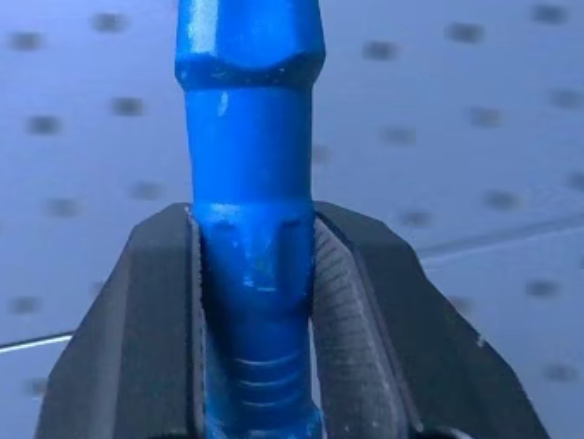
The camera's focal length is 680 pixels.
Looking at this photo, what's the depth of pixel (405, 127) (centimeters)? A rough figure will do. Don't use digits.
twenty centimetres
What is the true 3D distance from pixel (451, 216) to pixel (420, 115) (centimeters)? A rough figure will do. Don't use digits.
three centimetres
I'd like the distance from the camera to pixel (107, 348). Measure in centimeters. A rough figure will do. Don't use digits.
seven centimetres
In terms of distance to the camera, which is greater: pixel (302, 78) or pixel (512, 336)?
pixel (512, 336)
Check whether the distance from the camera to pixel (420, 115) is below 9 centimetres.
no
